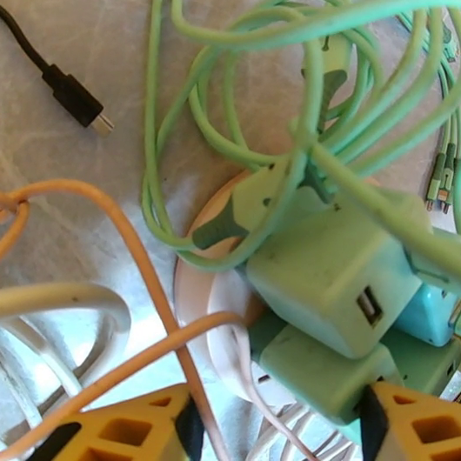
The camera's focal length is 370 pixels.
Leave the rightmost of the two items and take the other. Which one gets taken, the plug at <317, 368> or the black USB lead at <73, 97>?
Answer:
the black USB lead
To get the black USB lead at <73, 97> sliding away from the plug at <317, 368>, which side of it do I hit, right or left, camera view?
Answer:
right
